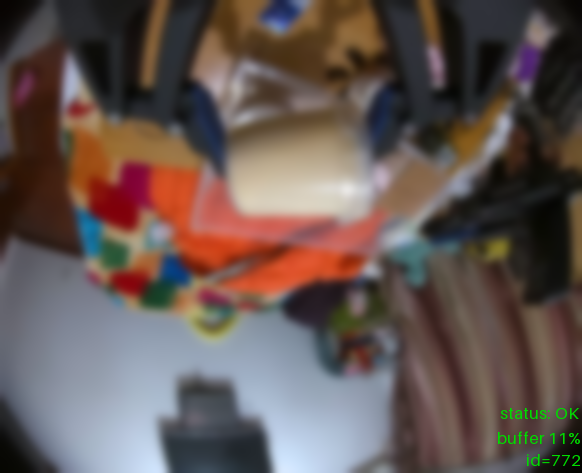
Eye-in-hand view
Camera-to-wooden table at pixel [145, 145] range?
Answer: Close to 7.9 inches.
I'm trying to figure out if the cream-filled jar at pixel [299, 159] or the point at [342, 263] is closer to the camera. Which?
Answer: That would be the cream-filled jar at pixel [299, 159].
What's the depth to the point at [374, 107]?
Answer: Estimated at 2.9 inches.
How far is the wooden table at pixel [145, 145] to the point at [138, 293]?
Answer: It comes to 26.8 inches.
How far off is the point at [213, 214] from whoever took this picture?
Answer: Estimated at 8.9 inches.
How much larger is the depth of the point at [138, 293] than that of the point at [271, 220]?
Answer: 15.3 inches more distance.
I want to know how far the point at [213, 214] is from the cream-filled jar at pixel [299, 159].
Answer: Best guess: 6.8 inches.
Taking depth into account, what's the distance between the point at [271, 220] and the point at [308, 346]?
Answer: About 72.2 inches, straight-line.
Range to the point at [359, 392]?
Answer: About 64.9 inches.
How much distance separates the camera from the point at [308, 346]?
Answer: Somewhere near 70.2 inches.
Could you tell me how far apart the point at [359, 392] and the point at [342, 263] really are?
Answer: It's about 74.1 inches.
